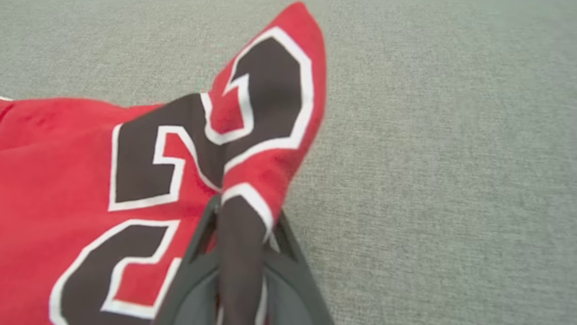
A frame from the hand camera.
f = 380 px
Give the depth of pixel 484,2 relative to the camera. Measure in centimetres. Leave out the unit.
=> 33.1
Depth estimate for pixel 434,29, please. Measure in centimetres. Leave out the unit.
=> 29.4
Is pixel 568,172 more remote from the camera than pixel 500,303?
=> Yes.
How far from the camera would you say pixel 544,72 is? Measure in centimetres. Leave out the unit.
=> 25.5
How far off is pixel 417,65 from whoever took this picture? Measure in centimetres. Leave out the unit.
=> 25.7
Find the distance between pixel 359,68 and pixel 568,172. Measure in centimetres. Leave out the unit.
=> 12.0
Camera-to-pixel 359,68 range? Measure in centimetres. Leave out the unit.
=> 25.4
